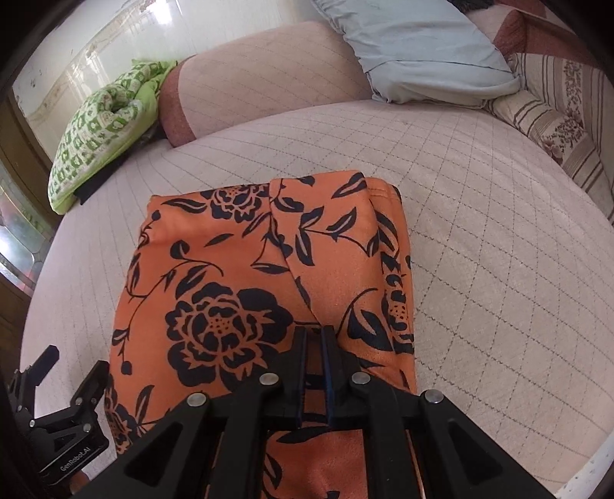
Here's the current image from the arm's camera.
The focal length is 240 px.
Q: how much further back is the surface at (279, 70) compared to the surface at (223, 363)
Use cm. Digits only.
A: 25.6
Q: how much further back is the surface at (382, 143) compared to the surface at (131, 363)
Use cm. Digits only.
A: 17.1
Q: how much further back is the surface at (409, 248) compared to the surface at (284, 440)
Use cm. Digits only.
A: 8.9
